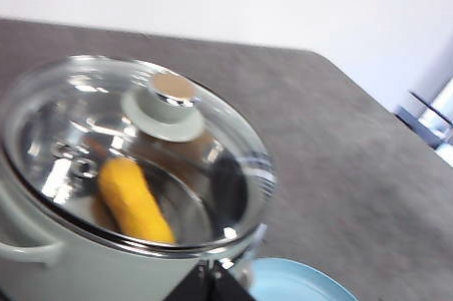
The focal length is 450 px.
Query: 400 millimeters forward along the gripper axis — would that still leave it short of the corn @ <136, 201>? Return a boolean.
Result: False
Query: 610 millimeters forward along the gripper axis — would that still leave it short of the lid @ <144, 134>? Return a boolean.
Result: False
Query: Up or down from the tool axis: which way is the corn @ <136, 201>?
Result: down
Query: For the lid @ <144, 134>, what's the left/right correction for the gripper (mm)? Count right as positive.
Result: -55
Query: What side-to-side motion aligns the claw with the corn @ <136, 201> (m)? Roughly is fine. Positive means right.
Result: -0.07
